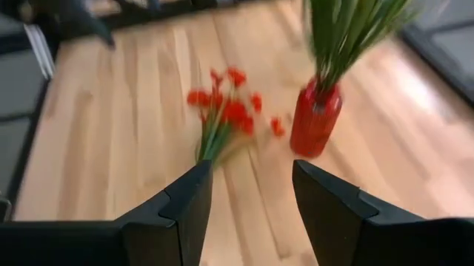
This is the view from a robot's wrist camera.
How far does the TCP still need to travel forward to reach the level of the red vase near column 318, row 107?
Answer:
About 7 in.
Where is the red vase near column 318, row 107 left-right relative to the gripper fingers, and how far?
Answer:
Looks like 3 in right.
